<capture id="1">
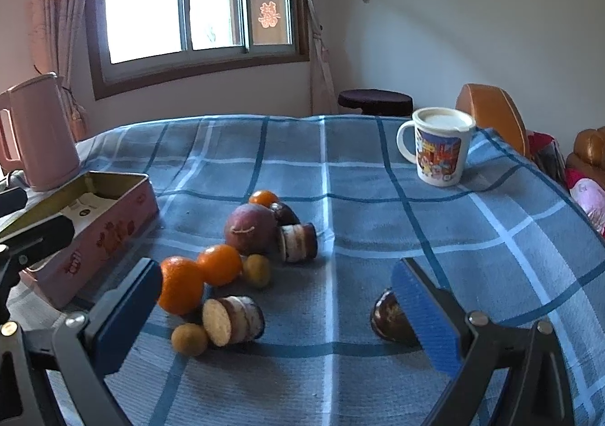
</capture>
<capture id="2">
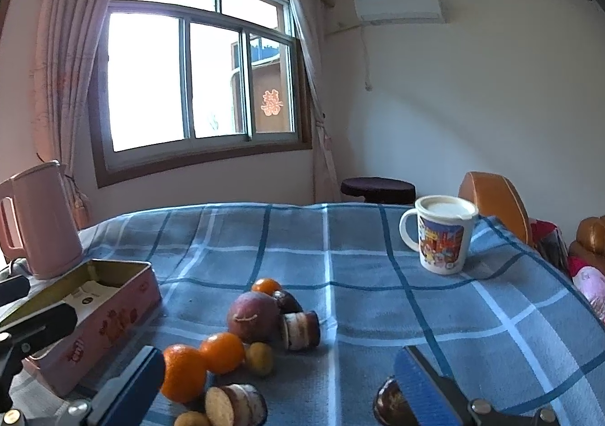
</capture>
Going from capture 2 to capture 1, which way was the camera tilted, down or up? Down.
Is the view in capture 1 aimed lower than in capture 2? Yes.
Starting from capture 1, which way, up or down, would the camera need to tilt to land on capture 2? Up.
